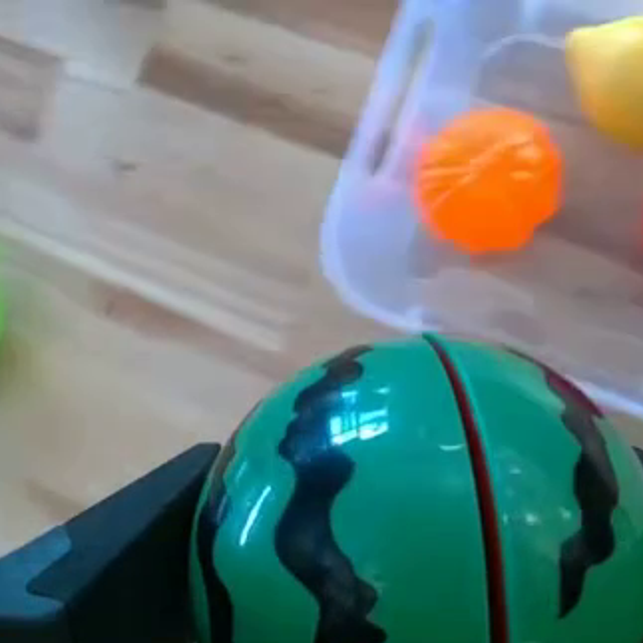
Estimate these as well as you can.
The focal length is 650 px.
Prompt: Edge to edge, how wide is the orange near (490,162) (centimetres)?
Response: The orange near (490,162): about 5.2 cm.

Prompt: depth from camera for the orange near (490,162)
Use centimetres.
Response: 22.8 cm, roughly.

